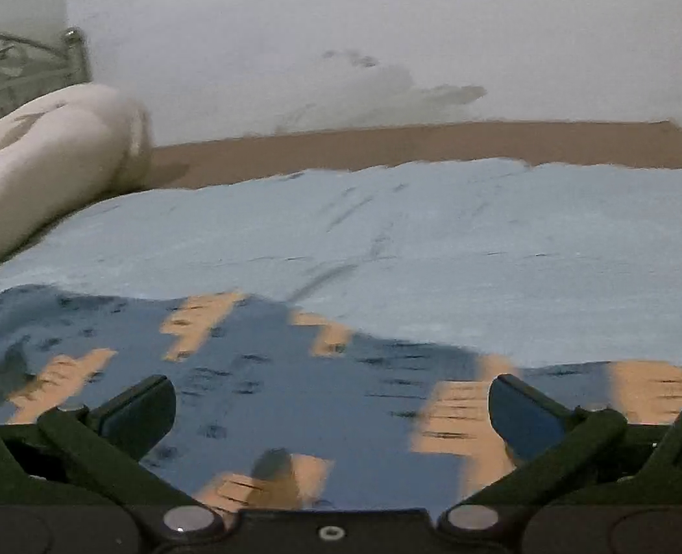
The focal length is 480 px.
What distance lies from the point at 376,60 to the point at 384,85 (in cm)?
8.0

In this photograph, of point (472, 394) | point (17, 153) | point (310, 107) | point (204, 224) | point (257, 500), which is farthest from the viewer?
point (310, 107)

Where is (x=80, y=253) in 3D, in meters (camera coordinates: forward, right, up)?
(0.556, -0.331, 0.028)

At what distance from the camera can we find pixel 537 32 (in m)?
1.144

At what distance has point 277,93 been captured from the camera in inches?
58.69

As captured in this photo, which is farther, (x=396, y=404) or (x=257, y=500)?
(x=396, y=404)

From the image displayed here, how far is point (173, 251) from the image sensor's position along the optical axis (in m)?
0.502

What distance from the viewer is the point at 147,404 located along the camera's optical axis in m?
0.114

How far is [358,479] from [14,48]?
193.3 centimetres

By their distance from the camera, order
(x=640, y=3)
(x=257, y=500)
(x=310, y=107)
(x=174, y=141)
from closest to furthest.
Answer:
(x=257, y=500) → (x=640, y=3) → (x=310, y=107) → (x=174, y=141)

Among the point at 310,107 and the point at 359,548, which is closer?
the point at 359,548

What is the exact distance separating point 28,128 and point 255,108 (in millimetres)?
818

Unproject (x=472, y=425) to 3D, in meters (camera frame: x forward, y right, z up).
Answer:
(0.201, 0.058, -0.065)

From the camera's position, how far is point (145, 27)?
4.990 feet

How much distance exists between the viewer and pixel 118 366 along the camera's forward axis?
0.271 metres

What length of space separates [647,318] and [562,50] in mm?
1176

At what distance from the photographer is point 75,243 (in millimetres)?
596

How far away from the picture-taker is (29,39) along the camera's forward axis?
4.638ft

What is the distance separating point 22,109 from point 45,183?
1.306 ft

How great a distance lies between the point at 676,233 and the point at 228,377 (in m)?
0.379

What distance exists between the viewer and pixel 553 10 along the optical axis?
3.599 ft

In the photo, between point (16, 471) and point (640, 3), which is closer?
point (16, 471)

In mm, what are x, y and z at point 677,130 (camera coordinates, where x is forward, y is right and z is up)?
(968, 853, 363)
